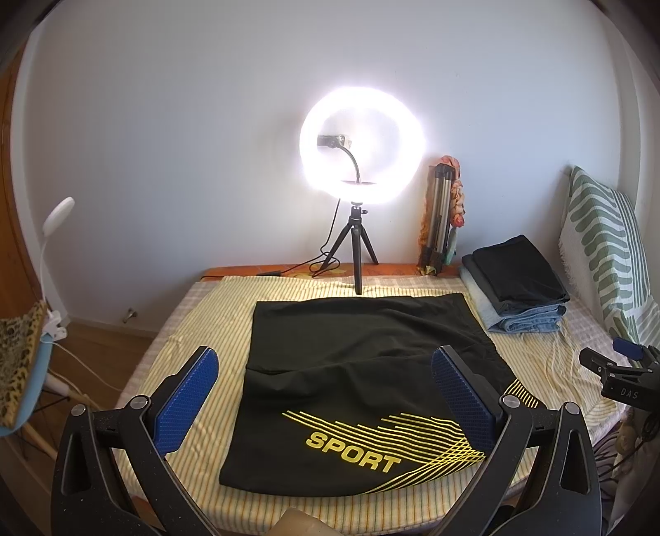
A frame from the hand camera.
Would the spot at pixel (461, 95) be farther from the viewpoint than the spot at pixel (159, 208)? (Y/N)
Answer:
N
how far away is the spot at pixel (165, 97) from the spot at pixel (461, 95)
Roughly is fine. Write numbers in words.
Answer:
Eighty-two centimetres
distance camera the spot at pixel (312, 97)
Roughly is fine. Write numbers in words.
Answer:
Fifty-one centimetres
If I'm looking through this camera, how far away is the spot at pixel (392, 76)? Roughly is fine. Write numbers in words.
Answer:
Forty-seven centimetres
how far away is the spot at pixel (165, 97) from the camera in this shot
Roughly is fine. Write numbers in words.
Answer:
Forty-eight centimetres
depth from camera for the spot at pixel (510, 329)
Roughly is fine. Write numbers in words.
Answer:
Forty-three centimetres
